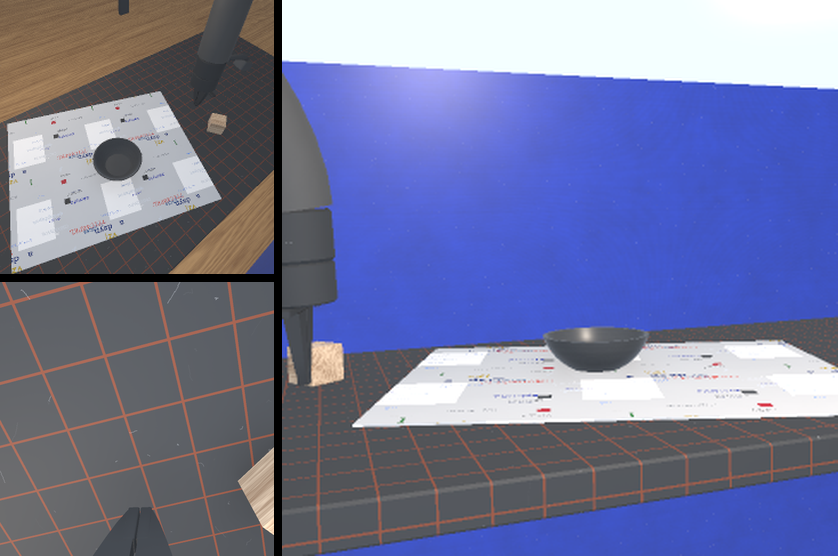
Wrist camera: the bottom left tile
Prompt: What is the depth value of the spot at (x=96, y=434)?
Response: roughly 0.138 meters

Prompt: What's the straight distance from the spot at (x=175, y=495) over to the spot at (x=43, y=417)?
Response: roughly 0.089 meters

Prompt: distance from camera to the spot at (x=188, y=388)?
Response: roughly 0.124 meters

